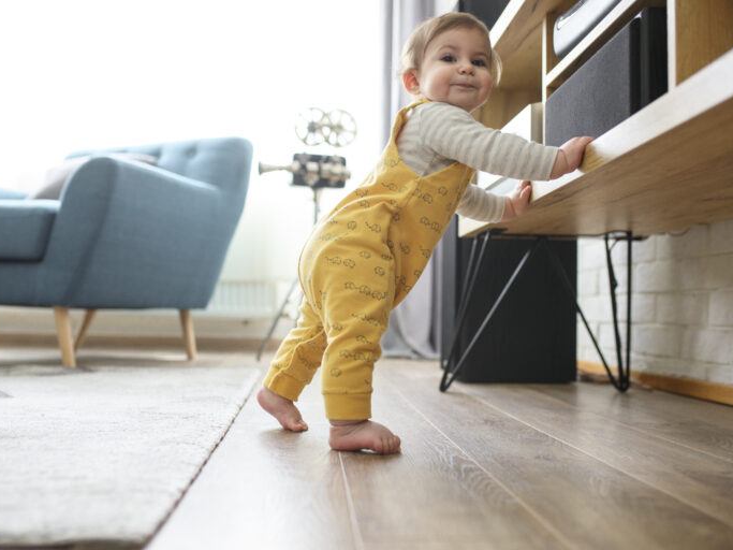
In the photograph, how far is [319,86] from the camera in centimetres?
322

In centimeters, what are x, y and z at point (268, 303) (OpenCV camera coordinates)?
(-43, 13, 311)

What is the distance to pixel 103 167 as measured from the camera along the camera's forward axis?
1935 mm

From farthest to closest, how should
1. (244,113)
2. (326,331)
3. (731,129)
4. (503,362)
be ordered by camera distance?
(244,113)
(503,362)
(326,331)
(731,129)

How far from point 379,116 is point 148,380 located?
1677mm

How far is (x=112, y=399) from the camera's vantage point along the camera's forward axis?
53.4 inches

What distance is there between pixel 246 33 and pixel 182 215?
1375 mm

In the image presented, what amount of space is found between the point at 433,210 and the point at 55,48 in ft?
9.52

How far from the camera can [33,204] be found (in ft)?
6.51

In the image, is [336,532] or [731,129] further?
[731,129]

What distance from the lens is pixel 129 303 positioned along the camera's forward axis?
218 cm

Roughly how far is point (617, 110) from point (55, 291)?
1566 mm

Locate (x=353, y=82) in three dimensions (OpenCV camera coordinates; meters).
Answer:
(-0.06, -0.88, 3.20)

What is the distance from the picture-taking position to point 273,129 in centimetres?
322

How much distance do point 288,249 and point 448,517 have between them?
256cm

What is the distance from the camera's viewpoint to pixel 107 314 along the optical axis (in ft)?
10.5

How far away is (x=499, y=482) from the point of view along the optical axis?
76 cm

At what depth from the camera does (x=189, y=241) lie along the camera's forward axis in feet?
7.62

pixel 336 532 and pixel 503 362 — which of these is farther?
pixel 503 362

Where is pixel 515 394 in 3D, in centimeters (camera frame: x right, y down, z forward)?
(34, 28, 162)

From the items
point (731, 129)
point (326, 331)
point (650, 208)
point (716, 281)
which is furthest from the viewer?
point (716, 281)

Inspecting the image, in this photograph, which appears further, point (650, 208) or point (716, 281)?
point (716, 281)

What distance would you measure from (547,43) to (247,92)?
212 centimetres
